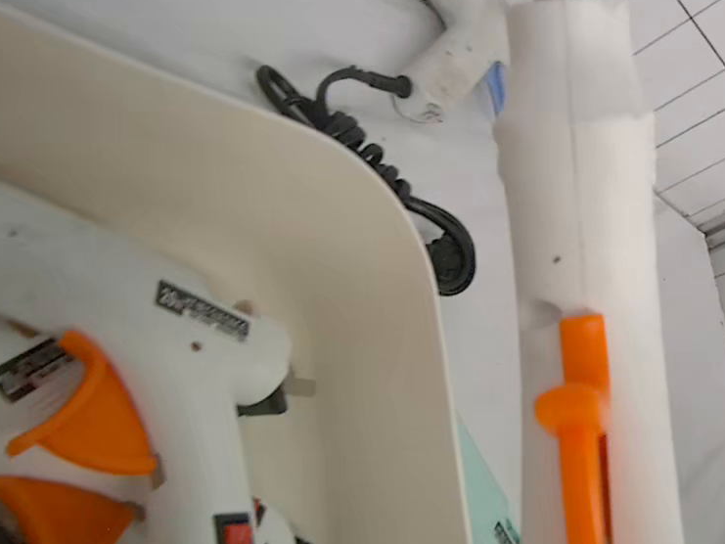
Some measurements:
Measured from the camera, the boxed gun at <64, 324> is 0.21 m away.
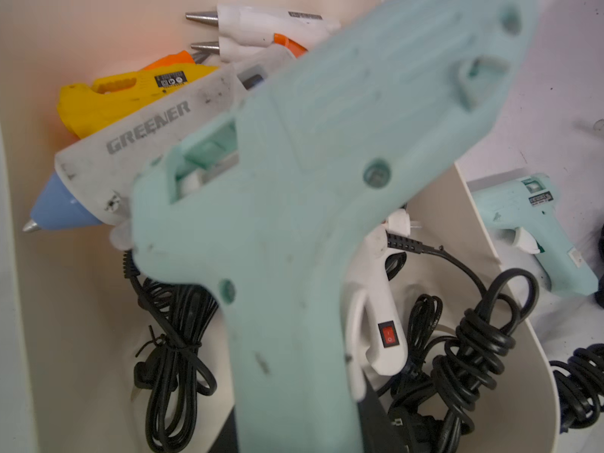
Measured from the camera, the held mint glue gun at <301, 176> is 0.06 m away.
